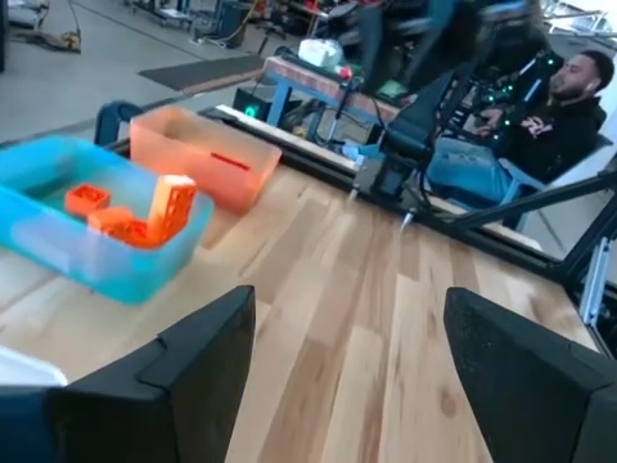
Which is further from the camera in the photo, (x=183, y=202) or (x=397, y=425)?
(x=183, y=202)

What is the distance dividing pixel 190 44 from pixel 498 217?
5455mm

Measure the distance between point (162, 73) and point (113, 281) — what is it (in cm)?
428.6

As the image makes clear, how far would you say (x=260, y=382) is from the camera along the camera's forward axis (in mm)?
348

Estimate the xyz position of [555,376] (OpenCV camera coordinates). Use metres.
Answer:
(0.039, 0.023, 0.065)

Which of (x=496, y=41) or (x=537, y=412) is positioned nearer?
(x=537, y=412)

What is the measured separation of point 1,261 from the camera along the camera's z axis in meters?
0.36

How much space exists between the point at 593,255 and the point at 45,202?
81.5 cm

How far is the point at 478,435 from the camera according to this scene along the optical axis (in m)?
0.38

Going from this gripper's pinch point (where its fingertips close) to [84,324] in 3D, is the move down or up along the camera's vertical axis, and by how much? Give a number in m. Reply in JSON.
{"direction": "down", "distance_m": 0.055}

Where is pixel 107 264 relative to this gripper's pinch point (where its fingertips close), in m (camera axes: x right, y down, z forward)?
(-0.179, 0.007, 0.239)

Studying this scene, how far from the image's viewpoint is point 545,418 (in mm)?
67

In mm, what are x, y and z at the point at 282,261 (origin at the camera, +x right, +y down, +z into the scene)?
(-32, 37, 508)

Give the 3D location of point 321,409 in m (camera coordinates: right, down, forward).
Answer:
(0.011, 0.149, 0.346)

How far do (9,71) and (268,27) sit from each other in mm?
3114

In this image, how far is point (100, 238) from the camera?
335 mm

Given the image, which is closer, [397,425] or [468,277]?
[397,425]

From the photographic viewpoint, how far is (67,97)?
297.2 cm

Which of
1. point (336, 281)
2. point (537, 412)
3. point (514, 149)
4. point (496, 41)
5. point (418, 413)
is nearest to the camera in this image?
point (537, 412)

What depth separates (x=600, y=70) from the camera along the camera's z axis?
185.4cm

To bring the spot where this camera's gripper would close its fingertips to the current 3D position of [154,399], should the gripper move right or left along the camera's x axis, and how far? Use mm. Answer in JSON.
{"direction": "left", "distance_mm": 33}

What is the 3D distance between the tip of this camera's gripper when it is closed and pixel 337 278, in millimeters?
412

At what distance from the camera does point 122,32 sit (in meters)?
4.91

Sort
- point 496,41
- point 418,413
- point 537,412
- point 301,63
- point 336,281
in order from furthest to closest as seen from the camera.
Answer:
1. point 301,63
2. point 336,281
3. point 418,413
4. point 496,41
5. point 537,412

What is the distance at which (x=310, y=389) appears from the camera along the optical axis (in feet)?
1.18

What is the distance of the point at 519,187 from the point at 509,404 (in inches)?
92.54

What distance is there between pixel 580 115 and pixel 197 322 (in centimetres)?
238.7
